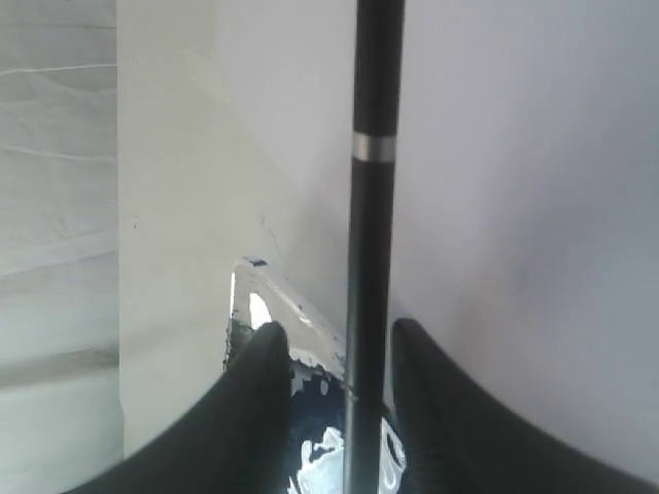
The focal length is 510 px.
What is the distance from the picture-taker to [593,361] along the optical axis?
11.2 cm

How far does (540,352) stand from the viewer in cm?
12.4

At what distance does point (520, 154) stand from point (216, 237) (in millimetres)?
242

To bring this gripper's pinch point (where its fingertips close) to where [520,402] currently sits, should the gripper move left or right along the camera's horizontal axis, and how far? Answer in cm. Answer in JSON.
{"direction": "right", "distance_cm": 4.8}

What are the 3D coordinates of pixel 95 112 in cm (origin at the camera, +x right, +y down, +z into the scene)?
(-29.7, -14.4, 65.2)

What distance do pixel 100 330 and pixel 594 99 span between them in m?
1.163

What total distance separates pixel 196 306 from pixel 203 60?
199mm

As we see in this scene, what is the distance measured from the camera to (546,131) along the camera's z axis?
0.112 m

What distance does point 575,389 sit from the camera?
4.63 inches

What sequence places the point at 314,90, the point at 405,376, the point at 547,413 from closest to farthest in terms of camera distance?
the point at 405,376, the point at 547,413, the point at 314,90

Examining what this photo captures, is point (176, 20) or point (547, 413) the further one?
point (176, 20)

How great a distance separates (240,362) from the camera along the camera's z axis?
98 mm

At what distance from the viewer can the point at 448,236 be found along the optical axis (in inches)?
5.68

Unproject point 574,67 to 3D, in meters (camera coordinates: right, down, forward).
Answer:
(0.050, -0.032, 0.105)

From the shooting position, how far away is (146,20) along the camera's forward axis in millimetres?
380

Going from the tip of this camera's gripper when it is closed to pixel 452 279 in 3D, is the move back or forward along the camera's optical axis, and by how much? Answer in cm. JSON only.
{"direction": "forward", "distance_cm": 2.6}

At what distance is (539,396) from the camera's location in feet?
0.417

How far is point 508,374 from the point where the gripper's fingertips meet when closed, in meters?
0.048

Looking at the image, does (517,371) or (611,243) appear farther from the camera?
(517,371)

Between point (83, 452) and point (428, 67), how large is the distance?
1912 millimetres

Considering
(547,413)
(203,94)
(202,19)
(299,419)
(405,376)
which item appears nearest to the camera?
(405,376)

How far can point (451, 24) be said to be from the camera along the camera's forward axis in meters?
0.130

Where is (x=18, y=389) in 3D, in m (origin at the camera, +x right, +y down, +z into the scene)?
(-0.694, 0.367, 1.145)

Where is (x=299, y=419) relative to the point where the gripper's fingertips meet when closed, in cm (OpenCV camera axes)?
(-1.4, 5.1, 10.3)

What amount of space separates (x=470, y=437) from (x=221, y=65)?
0.790ft

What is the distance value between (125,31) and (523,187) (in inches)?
16.89

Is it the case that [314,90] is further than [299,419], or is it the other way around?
[299,419]
